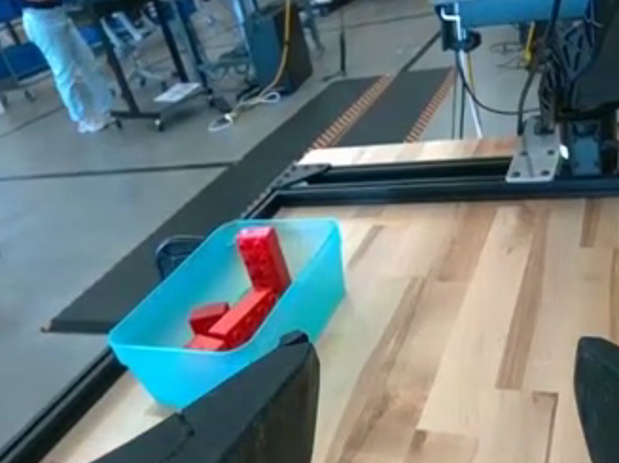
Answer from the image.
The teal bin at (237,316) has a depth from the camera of 0.513 meters.
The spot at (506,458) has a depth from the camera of 0.352 meters.
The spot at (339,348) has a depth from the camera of 0.491 meters.
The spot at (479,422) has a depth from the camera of 0.382 meters.
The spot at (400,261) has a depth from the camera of 0.583 meters.
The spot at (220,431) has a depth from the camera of 0.071 meters.
